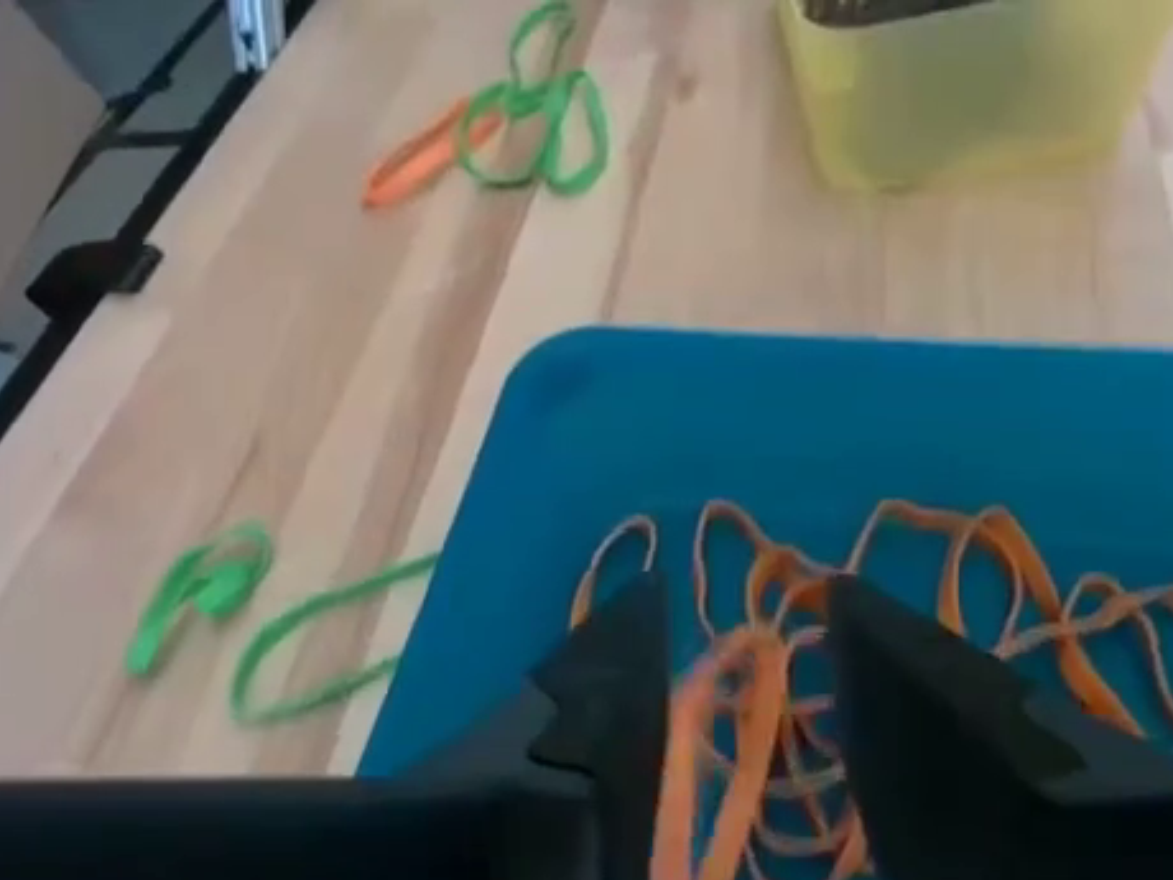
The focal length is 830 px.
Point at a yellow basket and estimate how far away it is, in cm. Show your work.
Position in the image: (993, 88)
Edges: (799, 94), (1141, 94)
Size in the image = 1141 - 799 = 342 px
Actual size ≈ 11.5 cm
Depth = focal length × actual size / size in the image = 830 × 11.5 / 342 = 27.9 cm
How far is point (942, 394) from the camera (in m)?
0.187
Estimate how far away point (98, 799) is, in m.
0.034
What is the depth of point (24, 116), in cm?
202.9
